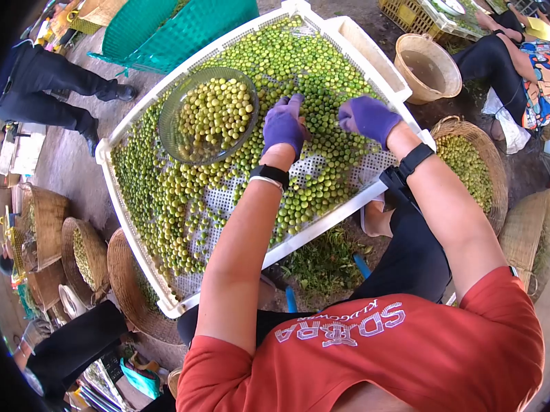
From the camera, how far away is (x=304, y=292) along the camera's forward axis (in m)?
0.776

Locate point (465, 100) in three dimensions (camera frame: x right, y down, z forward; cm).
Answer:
(96.1, -54.5, 63.6)

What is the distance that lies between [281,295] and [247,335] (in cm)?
58.4

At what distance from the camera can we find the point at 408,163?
0.868ft

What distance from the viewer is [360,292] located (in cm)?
45.6

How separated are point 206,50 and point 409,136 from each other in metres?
0.565

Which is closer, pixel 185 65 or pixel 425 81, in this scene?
pixel 185 65

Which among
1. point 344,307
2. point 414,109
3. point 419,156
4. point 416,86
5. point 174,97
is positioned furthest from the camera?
point 414,109

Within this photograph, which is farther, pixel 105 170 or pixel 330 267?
pixel 330 267

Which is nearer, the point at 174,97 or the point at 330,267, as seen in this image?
the point at 174,97

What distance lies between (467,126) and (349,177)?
2.061 feet

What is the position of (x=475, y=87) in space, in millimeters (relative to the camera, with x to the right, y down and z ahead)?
(1056, -644, 587)

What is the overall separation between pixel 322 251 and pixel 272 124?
515 millimetres

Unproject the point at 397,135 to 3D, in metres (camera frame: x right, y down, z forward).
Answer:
(0.188, -0.110, 0.272)

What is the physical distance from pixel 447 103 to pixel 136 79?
1701mm

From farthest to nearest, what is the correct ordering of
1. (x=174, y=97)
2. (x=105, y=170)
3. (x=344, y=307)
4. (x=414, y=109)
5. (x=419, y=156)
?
1. (x=414, y=109)
2. (x=105, y=170)
3. (x=174, y=97)
4. (x=344, y=307)
5. (x=419, y=156)

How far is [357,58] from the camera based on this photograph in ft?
1.307

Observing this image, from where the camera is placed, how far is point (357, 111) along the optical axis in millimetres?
313

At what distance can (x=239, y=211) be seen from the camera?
316mm

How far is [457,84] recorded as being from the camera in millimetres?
479

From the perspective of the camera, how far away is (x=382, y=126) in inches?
11.12

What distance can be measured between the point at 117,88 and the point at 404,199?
140.1 cm

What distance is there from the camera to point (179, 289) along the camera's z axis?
513 mm
